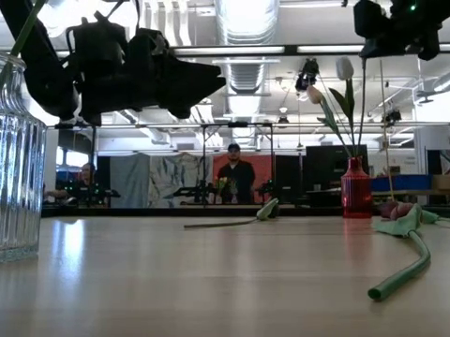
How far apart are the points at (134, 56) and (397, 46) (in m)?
0.481
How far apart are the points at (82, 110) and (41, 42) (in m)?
0.106
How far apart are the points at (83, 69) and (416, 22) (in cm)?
54.0
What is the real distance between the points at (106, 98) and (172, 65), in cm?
11.3
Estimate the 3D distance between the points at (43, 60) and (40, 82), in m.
0.035
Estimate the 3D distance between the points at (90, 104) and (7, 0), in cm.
17.4
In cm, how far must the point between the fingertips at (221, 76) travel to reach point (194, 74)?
4.5
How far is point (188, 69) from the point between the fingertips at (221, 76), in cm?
5.1
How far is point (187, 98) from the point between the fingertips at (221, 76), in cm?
6.6
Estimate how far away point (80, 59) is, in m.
0.443
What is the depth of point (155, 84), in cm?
37.8
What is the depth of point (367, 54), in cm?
60.5
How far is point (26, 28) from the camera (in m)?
0.427
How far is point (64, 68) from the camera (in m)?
0.421
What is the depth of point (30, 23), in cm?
42.9
